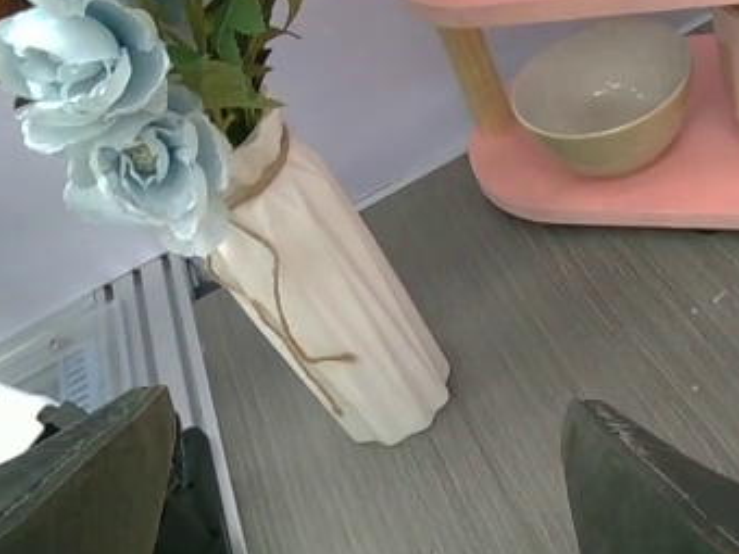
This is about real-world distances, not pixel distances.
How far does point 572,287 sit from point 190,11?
0.34 metres

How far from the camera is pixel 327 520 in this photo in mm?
521

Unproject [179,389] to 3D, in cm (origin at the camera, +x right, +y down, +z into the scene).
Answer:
(-14.5, 8.7, 64.9)

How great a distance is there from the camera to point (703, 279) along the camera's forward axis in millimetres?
527

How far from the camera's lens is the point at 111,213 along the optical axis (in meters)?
0.31

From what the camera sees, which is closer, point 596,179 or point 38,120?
point 38,120

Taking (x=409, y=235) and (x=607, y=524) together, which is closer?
(x=607, y=524)

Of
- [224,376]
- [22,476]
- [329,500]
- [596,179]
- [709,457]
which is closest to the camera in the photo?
[22,476]

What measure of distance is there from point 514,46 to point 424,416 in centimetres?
28.7

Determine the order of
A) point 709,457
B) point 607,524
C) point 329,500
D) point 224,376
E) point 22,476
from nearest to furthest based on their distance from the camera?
point 22,476, point 607,524, point 709,457, point 329,500, point 224,376

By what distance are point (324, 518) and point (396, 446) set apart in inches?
2.49

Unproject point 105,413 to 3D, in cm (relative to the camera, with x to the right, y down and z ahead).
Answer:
(-4.1, 2.1, 13.0)

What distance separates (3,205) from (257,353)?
10.05 inches

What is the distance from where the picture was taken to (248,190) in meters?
0.39

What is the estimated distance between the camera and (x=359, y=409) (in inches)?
19.96

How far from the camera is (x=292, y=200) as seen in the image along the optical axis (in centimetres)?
39.5

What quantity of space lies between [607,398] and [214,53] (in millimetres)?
306

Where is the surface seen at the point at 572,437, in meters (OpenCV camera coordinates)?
(0.035, 0.028, 0.144)

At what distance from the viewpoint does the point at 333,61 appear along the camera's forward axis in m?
0.69

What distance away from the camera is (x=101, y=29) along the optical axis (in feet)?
0.86

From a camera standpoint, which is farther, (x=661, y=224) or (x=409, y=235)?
(x=409, y=235)

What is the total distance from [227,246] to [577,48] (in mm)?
308

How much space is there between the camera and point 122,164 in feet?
0.96
